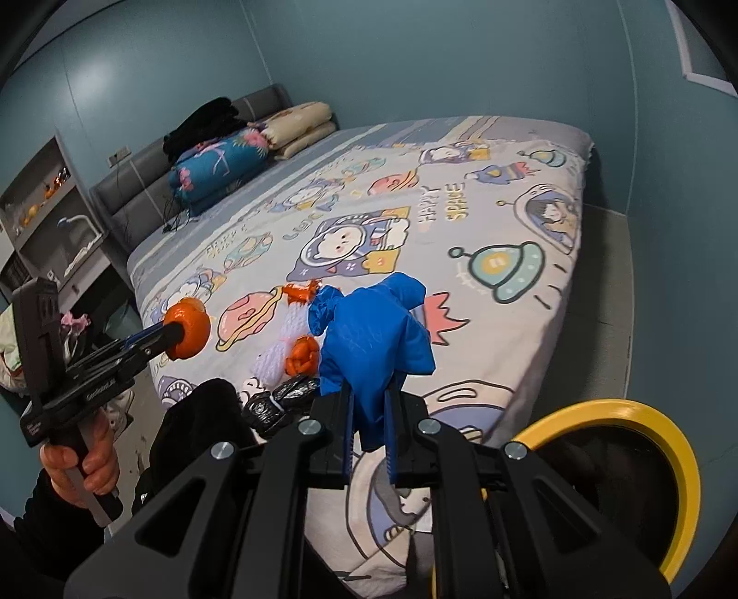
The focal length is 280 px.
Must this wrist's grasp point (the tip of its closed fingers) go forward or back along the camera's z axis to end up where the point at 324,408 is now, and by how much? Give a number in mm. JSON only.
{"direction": "back", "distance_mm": 39}

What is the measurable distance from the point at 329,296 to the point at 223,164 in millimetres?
1655

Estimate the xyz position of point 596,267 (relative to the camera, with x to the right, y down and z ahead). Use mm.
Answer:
(975, -136, 920)

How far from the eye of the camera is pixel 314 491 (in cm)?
26.9

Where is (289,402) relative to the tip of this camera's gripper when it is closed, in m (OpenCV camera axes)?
(-0.103, 0.095, 0.207)

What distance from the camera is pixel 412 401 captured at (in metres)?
0.095

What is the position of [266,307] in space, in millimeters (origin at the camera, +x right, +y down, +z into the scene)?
(-209, 16, 556)

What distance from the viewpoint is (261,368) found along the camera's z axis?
39.0 centimetres

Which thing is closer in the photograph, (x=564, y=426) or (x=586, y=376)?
(x=564, y=426)

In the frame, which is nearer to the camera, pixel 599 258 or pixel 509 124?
pixel 599 258

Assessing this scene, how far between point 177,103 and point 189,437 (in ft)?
7.853

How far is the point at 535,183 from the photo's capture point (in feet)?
1.947

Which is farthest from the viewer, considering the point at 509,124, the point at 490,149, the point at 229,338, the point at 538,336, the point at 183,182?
the point at 183,182

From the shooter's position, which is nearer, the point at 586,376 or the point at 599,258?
the point at 586,376

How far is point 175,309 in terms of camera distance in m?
0.209

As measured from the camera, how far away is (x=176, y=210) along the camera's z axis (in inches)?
64.60

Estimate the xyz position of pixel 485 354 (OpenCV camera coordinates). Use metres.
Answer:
(0.150, 0.071, 0.340)

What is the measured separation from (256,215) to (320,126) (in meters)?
1.283

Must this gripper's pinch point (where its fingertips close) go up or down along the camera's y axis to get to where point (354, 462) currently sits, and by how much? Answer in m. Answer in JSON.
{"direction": "down", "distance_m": 0.150}

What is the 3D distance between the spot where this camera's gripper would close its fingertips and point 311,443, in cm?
6.0

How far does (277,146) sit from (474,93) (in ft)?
4.182

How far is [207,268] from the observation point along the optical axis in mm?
814

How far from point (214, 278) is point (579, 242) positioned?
3.080ft

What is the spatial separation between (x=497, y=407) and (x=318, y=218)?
2.226 ft

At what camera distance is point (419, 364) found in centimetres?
11.5

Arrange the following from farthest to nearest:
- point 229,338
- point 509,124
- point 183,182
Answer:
point 183,182, point 509,124, point 229,338

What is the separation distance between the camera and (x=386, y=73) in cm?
140.3
